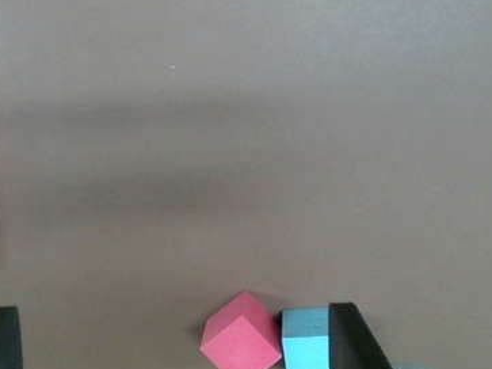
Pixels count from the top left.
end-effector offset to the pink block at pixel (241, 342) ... 4.5 cm to the right, 20.4 cm down and 34.0 cm forward
